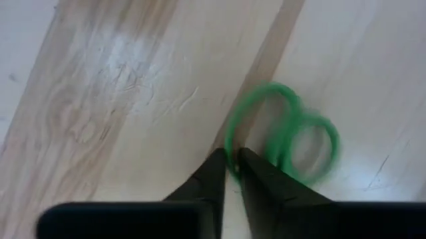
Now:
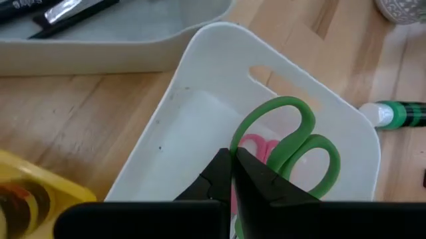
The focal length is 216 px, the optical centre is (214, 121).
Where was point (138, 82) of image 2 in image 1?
out of view
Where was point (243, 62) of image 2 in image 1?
out of view
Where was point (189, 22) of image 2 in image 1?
out of view
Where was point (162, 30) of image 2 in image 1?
out of view
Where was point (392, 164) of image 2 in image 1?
out of view
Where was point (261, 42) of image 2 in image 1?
out of view
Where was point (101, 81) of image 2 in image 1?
out of view
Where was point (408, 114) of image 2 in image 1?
out of view
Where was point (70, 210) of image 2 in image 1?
on the gripper
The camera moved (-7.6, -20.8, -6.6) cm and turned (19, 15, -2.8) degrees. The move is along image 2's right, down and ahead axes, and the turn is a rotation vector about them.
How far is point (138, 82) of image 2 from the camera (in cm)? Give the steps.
Same point in image 1: out of view, so can't triangulate
Depth ≈ 17.0 cm
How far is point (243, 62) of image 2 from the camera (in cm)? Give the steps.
Same point in image 1: out of view, so can't triangulate
Depth ≈ 13.4 cm
